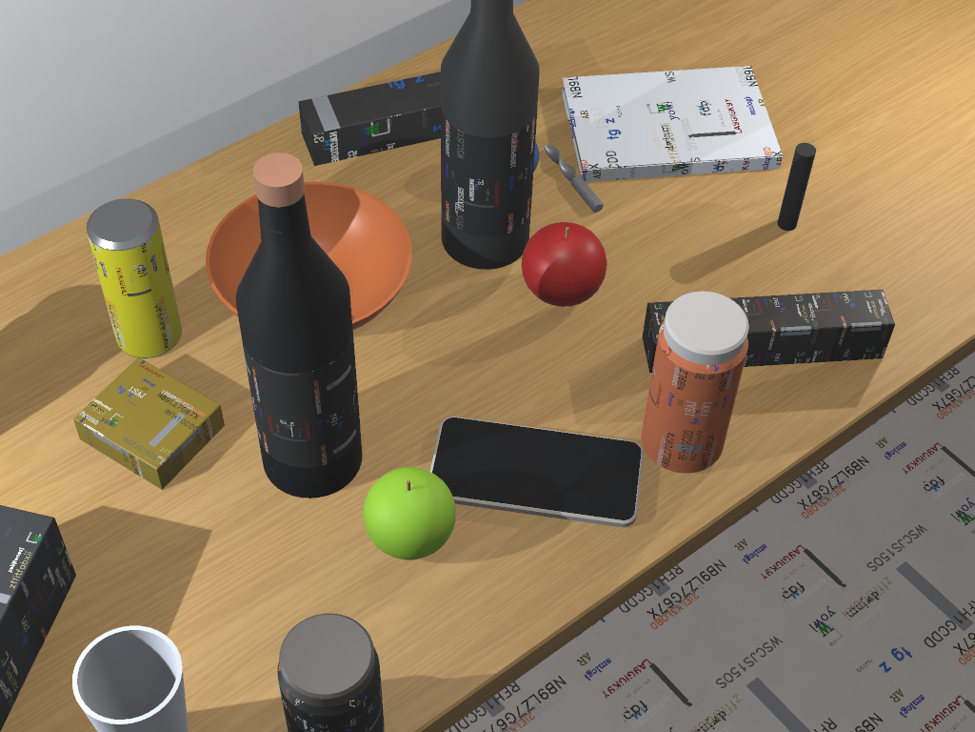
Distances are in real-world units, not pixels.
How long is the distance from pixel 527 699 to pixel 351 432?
765 millimetres

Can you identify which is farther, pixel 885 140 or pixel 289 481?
pixel 885 140

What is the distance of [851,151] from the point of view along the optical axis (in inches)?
53.78

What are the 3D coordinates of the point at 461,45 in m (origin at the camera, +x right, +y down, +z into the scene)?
(-0.020, -0.239, 1.112)

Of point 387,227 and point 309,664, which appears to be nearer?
point 309,664

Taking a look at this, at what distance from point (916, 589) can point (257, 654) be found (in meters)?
1.08

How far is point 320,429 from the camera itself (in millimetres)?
1052

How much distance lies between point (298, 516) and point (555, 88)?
0.53m

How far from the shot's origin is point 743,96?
1387 millimetres

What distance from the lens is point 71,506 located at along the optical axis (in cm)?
110.6

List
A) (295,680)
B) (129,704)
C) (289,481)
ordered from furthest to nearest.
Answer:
(289,481) > (129,704) > (295,680)

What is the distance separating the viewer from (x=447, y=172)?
3.945 feet

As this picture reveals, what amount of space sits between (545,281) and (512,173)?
9.0 cm

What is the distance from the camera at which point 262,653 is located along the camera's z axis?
103.4 centimetres

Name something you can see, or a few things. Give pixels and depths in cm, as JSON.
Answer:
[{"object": "can", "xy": [134, 276], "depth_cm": 111.7}]

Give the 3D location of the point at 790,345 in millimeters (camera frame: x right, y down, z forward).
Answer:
(242, -16, 1186)

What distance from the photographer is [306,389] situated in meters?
1.01

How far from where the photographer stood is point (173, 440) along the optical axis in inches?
43.76
